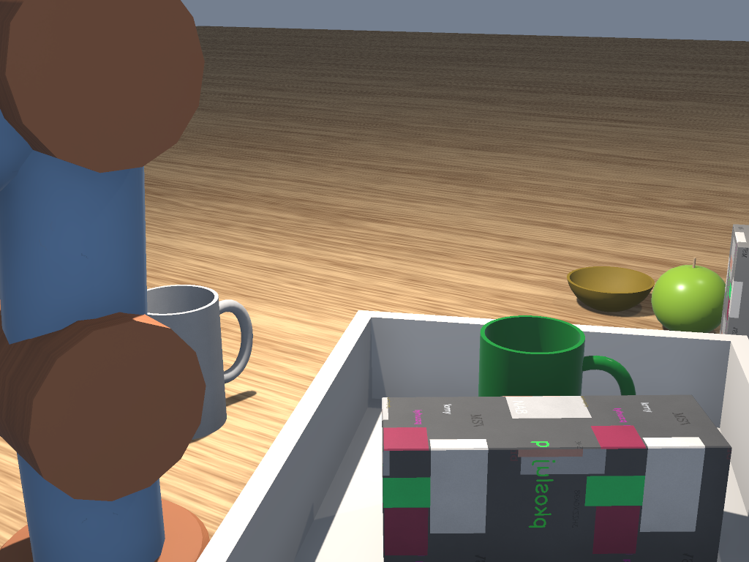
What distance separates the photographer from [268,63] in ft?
12.078

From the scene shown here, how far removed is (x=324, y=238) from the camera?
1216 mm

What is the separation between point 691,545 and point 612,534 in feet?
0.156

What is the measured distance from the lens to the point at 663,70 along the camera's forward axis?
3.261m

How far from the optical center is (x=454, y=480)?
516 mm

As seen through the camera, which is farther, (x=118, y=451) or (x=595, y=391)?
(x=595, y=391)

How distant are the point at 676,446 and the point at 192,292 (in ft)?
1.267

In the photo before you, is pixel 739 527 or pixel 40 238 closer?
pixel 40 238

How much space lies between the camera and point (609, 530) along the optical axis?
1.726 ft

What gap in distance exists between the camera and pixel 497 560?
53.3cm

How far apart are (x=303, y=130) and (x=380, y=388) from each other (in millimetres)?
1402

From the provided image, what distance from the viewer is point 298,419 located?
55.7 cm

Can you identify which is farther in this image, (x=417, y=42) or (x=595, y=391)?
(x=417, y=42)

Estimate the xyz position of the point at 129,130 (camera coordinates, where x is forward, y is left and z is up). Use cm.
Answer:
(40.0, 10.8, 6.7)

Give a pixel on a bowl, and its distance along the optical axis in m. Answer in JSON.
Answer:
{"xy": [610, 283], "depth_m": 0.986}

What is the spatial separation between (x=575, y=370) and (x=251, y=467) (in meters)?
0.239

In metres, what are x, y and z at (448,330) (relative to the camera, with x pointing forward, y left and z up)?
(0.714, -0.058, -0.039)

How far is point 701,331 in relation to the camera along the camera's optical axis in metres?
0.856
